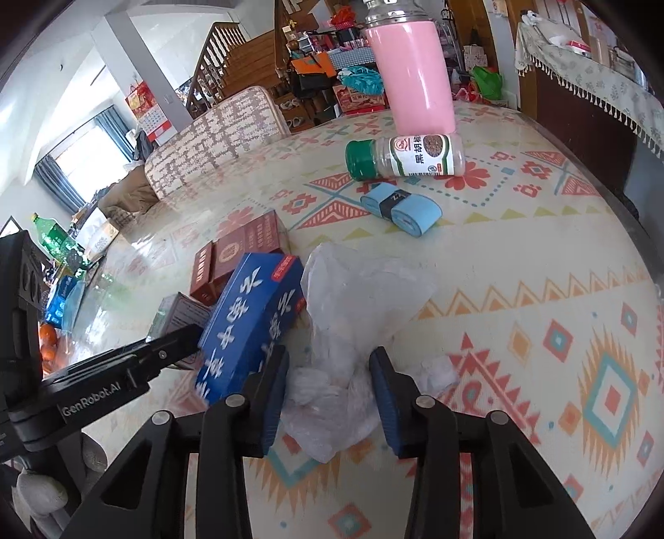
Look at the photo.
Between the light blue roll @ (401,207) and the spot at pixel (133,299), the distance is 35.8 centimetres.
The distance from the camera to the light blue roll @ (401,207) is 16.7 centimetres.
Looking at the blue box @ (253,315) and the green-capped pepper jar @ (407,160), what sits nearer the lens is the blue box.
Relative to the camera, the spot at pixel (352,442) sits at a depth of 10.2 centimetres.
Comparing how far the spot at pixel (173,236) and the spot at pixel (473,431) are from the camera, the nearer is the spot at pixel (473,431).
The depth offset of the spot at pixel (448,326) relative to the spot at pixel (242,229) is -8.9 centimetres.
